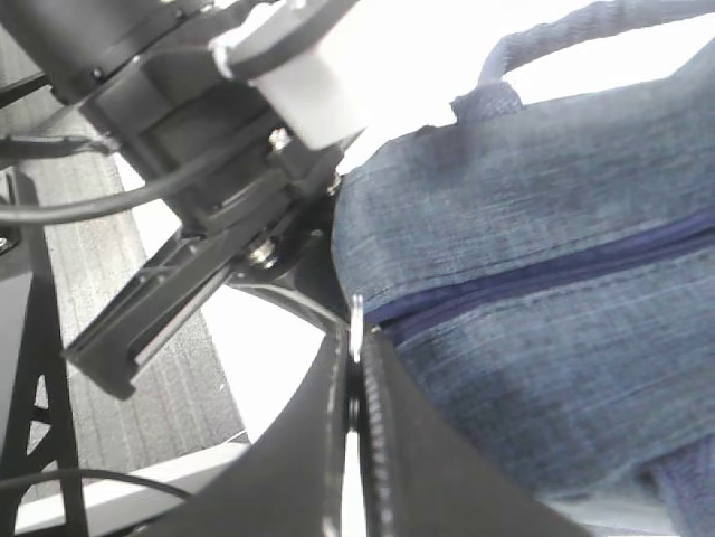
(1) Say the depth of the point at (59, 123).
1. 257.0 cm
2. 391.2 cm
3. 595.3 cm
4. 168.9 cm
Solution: 4.
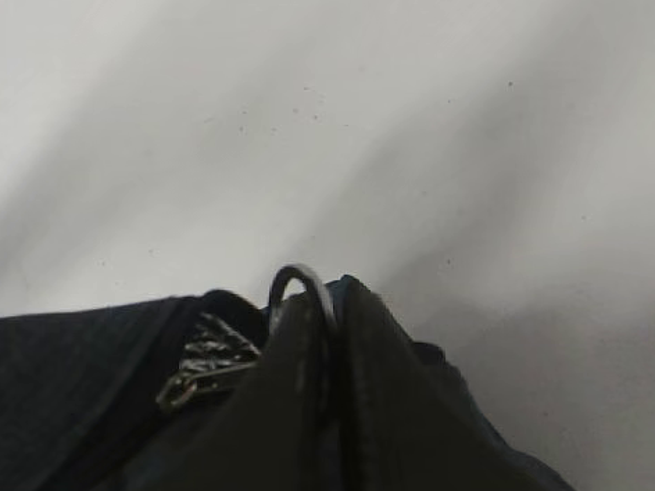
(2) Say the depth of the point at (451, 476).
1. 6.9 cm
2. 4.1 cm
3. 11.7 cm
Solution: 1.
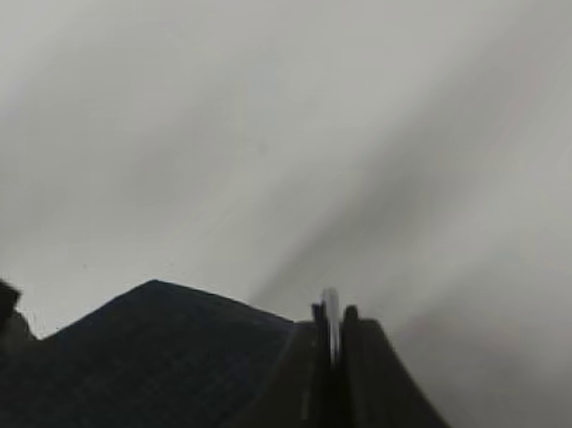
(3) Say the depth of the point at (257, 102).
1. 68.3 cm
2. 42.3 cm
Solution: 2.
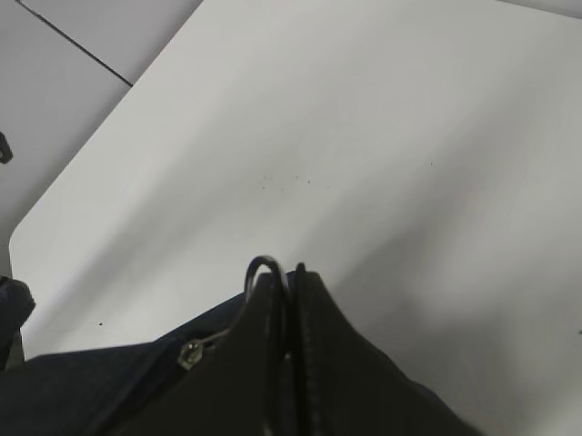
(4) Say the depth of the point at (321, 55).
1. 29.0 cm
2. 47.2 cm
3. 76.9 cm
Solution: 2.
